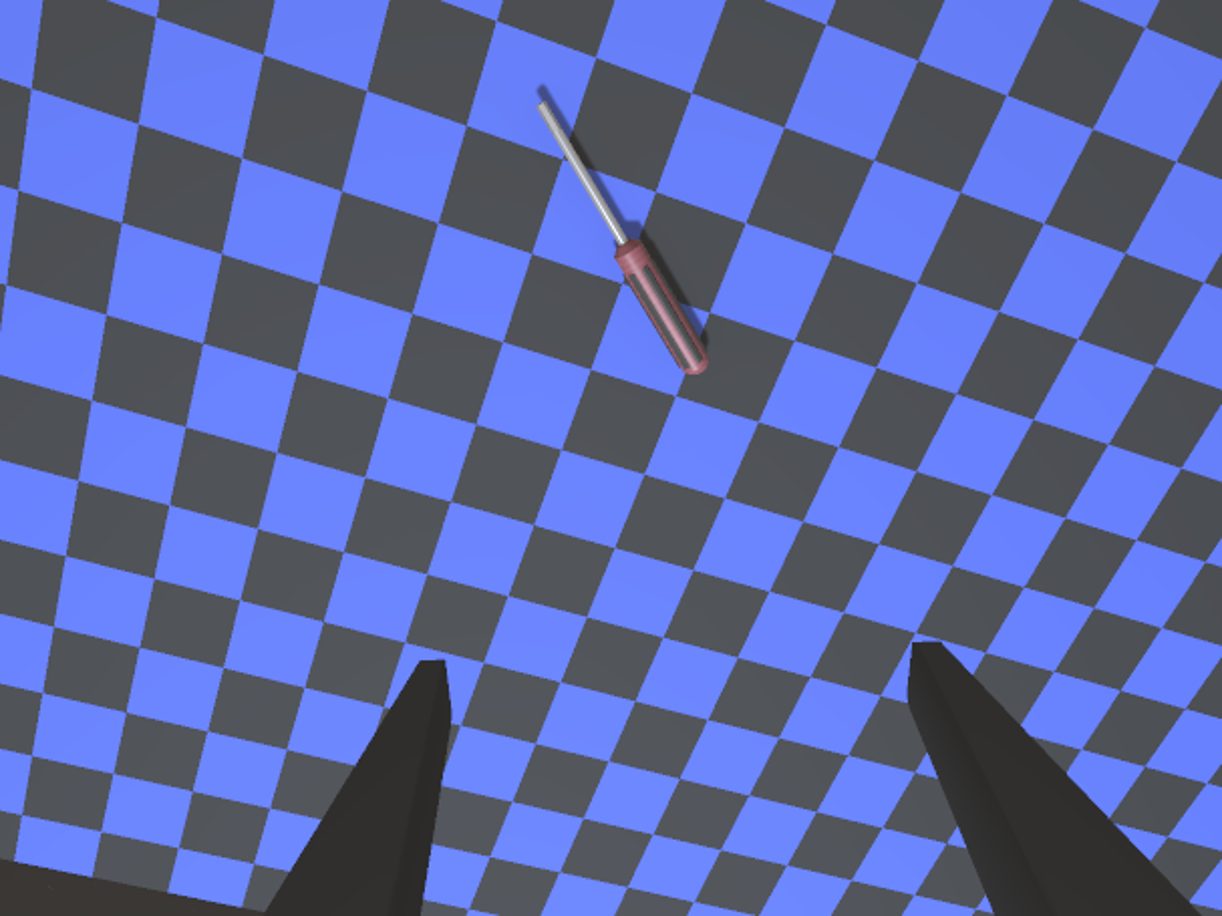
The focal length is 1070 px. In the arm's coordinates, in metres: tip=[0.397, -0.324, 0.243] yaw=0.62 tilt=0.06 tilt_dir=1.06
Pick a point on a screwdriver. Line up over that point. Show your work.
Screwdriver: at (641, 270)
Going straight down, the gripper lands at: (587, 279)
Error right in the picture: about 0.018 m
Error up in the picture: about 0.005 m
Picture right, in the arm's axes = (cos(yaw), sin(yaw)) = (cos(0.62), sin(0.62)) = (0.814, 0.581)
Picture up, in the arm's axes = (-sin(yaw), cos(yaw)) = (-0.581, 0.814)
Move = error right * picture right + error up * picture up = 0.018 * (0.814, 0.581) + 0.005 * (-0.581, 0.814) = (0.012, 0.015) m
New position = tip + move = (0.397, -0.324) + (0.012, 0.015) = (0.409, -0.309) m
Length of the move = sqrt(0.012^2 + 0.015^2) = 0.019 m
Lined up before moving (within 0.02 m)? 0.019 < 0.02, so yes
